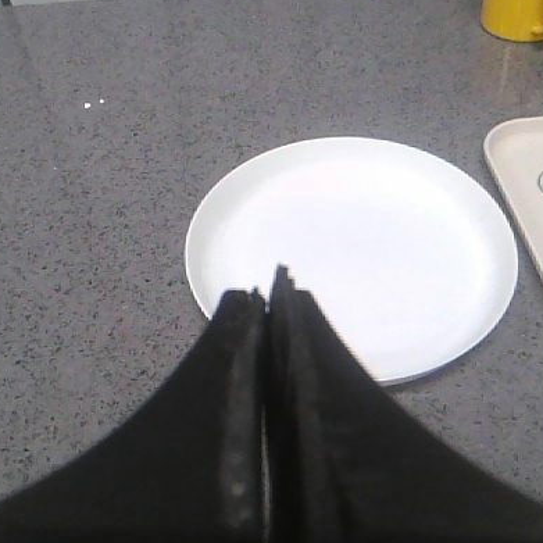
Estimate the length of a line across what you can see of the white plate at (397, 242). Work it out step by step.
Actual size: about 18.4 cm
Edges: (208, 192), (506, 306)
Size in the image = sqrt((506 - 208)^2 + (306 - 192)^2) = 319 px
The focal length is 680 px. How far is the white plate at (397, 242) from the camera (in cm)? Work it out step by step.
Depth = focal length * actual size / size in the image = 680 * 18.4 / 319 = 39.2 cm
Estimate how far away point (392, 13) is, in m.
0.619
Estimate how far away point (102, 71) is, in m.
0.574
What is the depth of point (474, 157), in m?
0.463
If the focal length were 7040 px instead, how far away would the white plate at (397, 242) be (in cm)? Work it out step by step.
Depth = focal length * actual size / size in the image = 7040 * 18.4 / 319 = 406.1 cm
